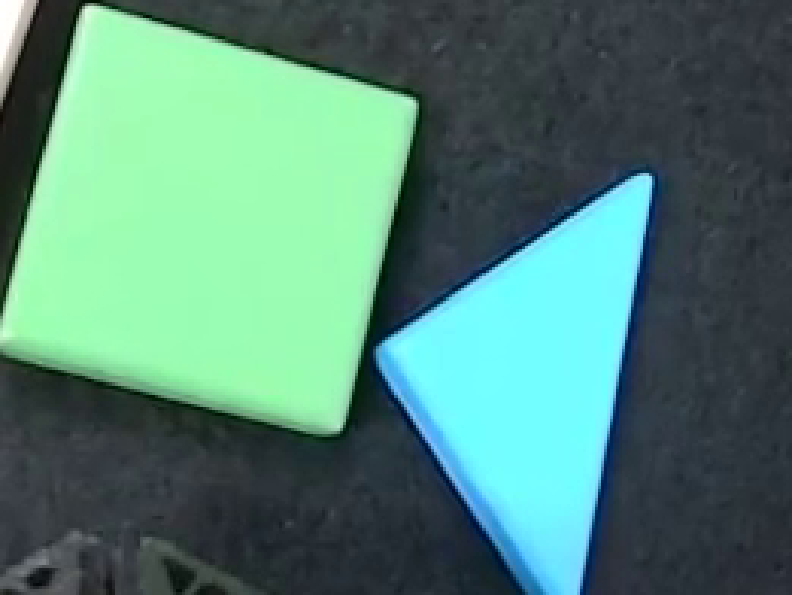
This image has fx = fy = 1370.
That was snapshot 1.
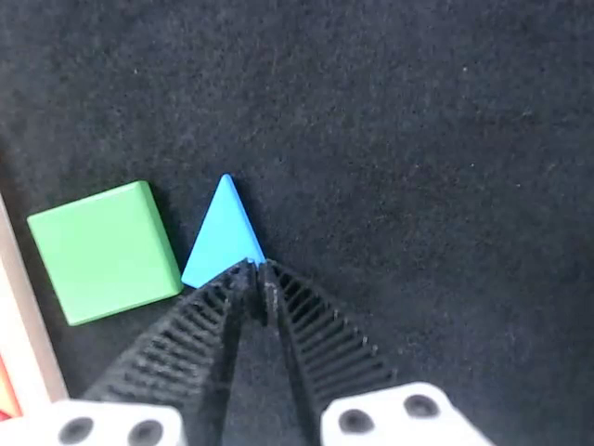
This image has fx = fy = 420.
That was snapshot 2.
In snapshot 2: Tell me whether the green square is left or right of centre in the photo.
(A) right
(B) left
(B) left
